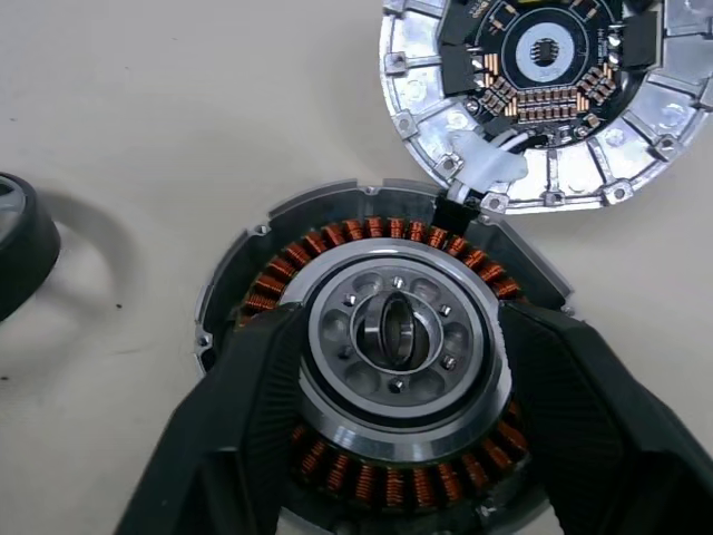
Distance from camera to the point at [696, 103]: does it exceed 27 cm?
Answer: No
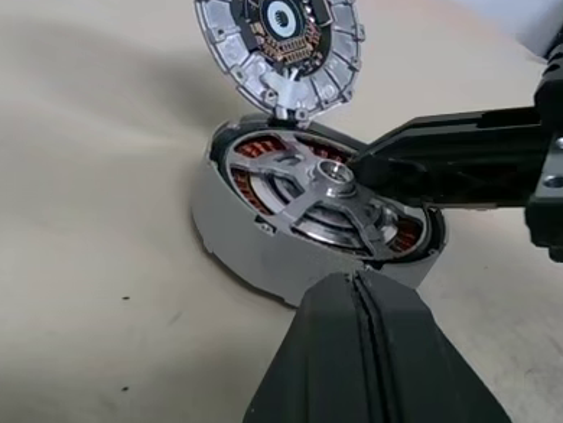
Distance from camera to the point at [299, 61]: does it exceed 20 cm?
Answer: Yes
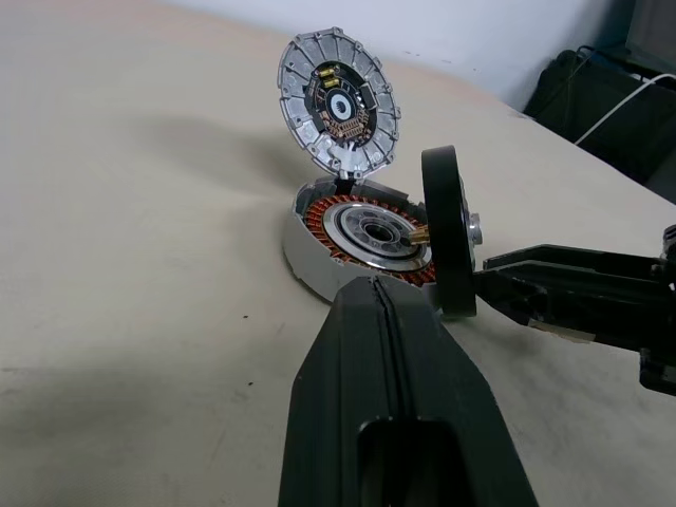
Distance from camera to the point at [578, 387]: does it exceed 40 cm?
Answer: No
